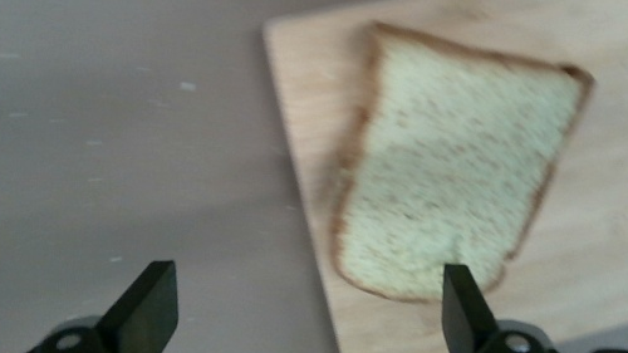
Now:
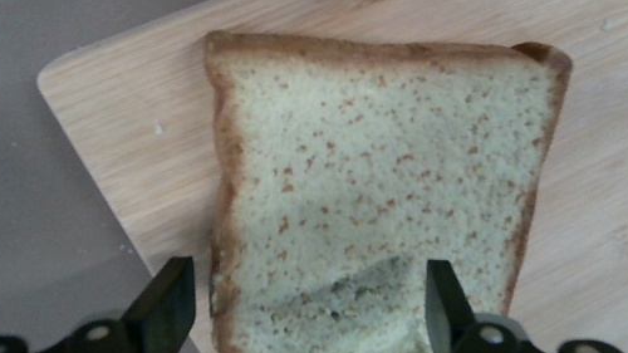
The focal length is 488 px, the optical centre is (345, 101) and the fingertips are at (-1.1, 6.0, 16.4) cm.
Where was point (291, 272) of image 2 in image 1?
[388, 179]
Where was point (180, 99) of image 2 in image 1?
[343, 58]
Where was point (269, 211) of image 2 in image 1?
[385, 136]
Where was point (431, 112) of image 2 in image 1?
[496, 95]
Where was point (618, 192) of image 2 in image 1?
[616, 185]
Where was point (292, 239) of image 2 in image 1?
[394, 157]
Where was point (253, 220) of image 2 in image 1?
[374, 139]
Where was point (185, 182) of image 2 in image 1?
[333, 111]
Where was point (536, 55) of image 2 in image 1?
[572, 73]
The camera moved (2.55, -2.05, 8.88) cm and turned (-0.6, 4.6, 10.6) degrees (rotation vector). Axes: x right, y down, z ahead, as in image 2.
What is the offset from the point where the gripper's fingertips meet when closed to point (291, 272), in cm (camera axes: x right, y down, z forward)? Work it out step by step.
Match in image 1: (388, 179)
Lens distortion: small
Without the rotation = (388, 179) rotated by (0.6, -4.6, -10.6) degrees = (362, 168)
Shift in y = 168 - 272 = -104 px
Pixels from centre = 168 - 101 = 67 px
Depth = (focal length * move down - pixels from centre * move ahead) / shift = (488 * (-2.05) - 67 * 8.88) / (-104) = (-1000.4 - 594.96) / (-104) = -1595.36 / (-104) = 15.3 cm
Right of the camera = (x - centre x) * depth / focal length = (291 - 345) * 15.3 / 488 = -1.7 cm
Down from the camera = (y - centre y) * depth / focal length = (272 - 101) * 15.3 / 488 = 5.4 cm
From the fingertips = (right, down, depth) - fingertips = (-1.7, 5.4, 15.3) - (-1.1, 6.0, 16.4) = (-0.6, -0.6, -1.1) cm
Between the fingers? yes
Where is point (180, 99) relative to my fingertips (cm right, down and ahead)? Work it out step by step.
Match in image 1: (343, 58)
Lens distortion: small
Without the rotation = (343, 58) rotated by (0.6, -4.6, -10.6) degrees = (296, 57)
Shift in x = 296 - 180 = 116 px
Pixels from centre = 296 - 345 = -49 px
Depth = (focal length * move right - pixels from centre * move ahead) / shift = (488 * 2.55 - (-49) * 8.88) / 116 = (1244.4 - (-435.12)) / 116 = 1679.52 / 116 = 14.5 cm
Right of the camera = (x - centre x) * depth / focal length = (180 - 345) * 14.5 / 488 = -4.9 cm
Down from the camera = (y - centre y) * depth / focal length = (99 - 101) * 14.5 / 488 = -0.1 cm
From the fingertips = (right, down, depth) - fingertips = (-4.9, -0.1, 14.5) - (-1.1, 6.0, 16.4) = (-3.8, -6.1, -1.9) cm
Between the fingers? no
